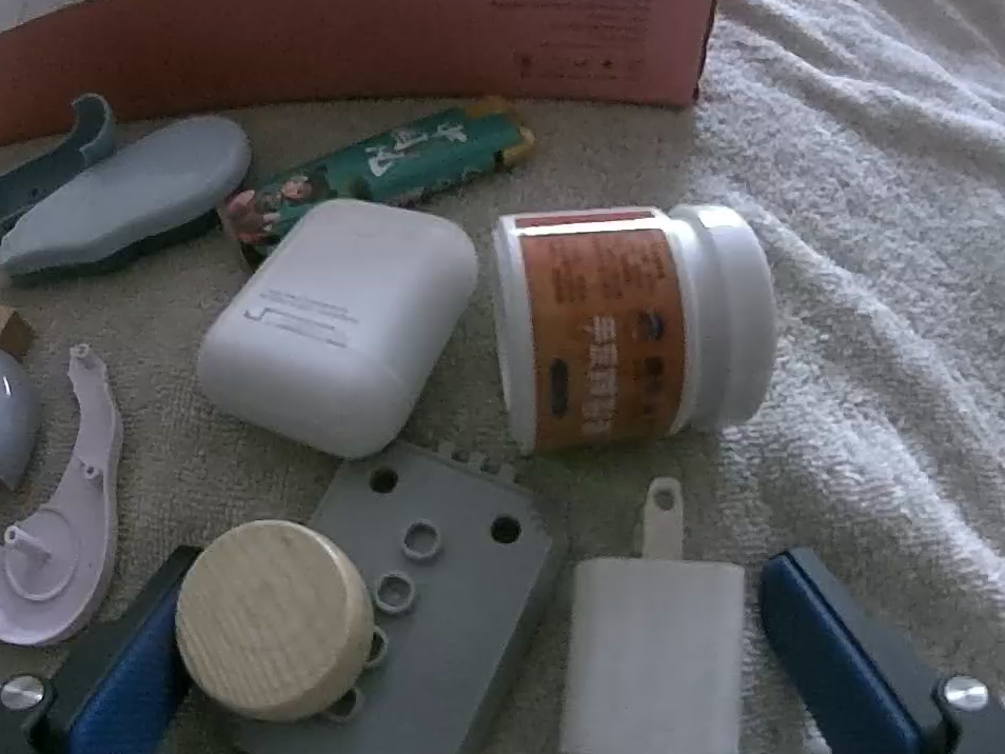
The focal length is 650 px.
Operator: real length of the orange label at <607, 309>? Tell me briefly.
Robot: About 3.6 cm, I think.
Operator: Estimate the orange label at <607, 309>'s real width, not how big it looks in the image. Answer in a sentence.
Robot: I'd estimate 2.3 cm.
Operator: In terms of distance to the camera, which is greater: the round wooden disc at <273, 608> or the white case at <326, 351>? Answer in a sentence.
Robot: The white case is the farther one.
